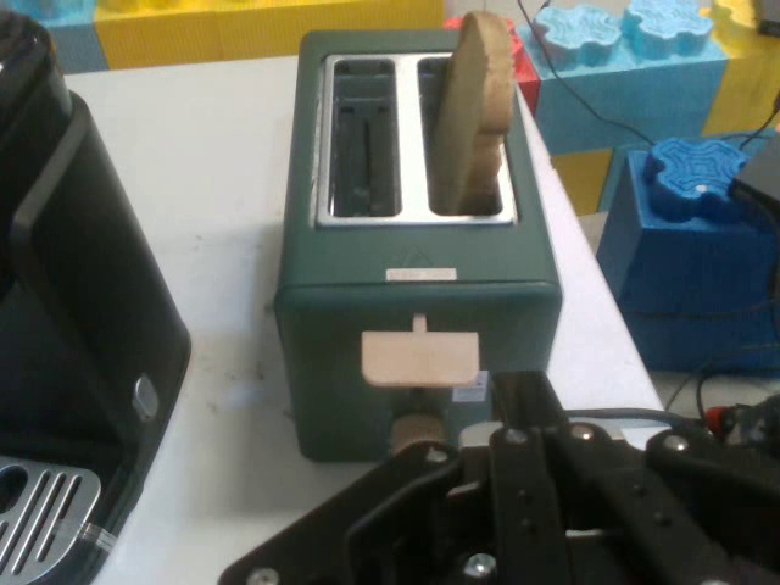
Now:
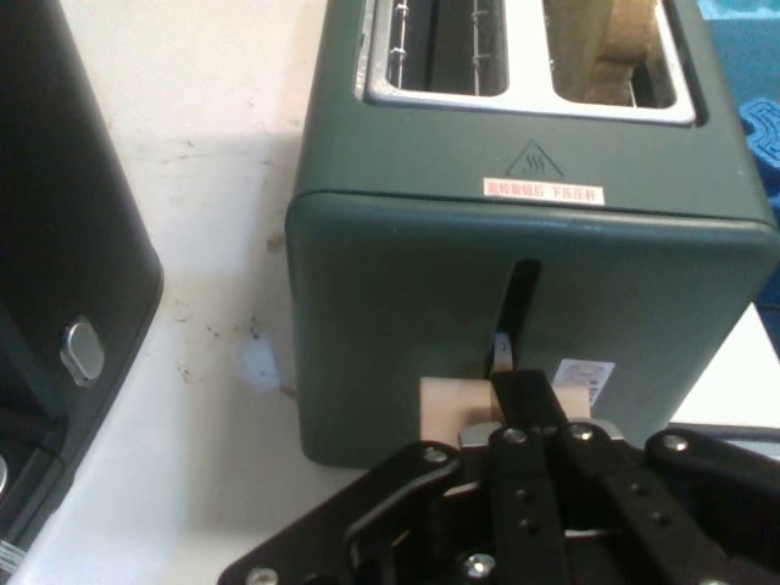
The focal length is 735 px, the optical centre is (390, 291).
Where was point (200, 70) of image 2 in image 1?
[201, 178]
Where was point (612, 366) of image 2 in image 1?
[486, 372]
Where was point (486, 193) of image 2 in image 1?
[388, 278]
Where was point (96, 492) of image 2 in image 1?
[160, 495]
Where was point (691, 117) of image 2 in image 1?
[512, 218]
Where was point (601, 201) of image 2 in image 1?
[454, 277]
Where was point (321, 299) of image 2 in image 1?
[299, 348]
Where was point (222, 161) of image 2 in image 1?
[225, 248]
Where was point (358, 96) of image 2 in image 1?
[312, 224]
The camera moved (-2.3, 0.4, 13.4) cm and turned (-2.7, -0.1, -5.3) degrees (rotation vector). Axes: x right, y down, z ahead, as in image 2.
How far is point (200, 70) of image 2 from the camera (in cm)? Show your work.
Same point in image 1: (201, 178)
Lens distortion: small
Corrected for the turn = (201, 178) rotated by (2.7, 0.1, 5.3) degrees = (214, 125)
Shift in y = 125 − 70 = 55 px
Pixels from centre = 125 − 291 = -166 px
Depth = (focal length × move down − pixels from centre × move ahead) ÷ shift = (735 × 0.4 − (-166) × 13.4) ÷ 55 = (294 − (-2224.4)) ÷ 55 = 2518.4 ÷ 55 = 45.8 cm
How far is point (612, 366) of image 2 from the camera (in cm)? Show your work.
Same point in image 1: (486, 372)
Lens distortion: small
Corrected for the turn = (486, 372) rotated by (2.7, 0.1, 5.3) degrees = (481, 346)
Shift in x = 481 − 612 = -131 px
Pixels from centre = 481 − 390 = 91 px
Depth = (focal length × move right − pixels from centre × move ahead) ÷ shift = (735 × (-2.3) − 91 × 13.4) ÷ (-131) = (-1690.5 − 1219.4) ÷ (-131) = -2909.9 ÷ (-131) = 22.2 cm
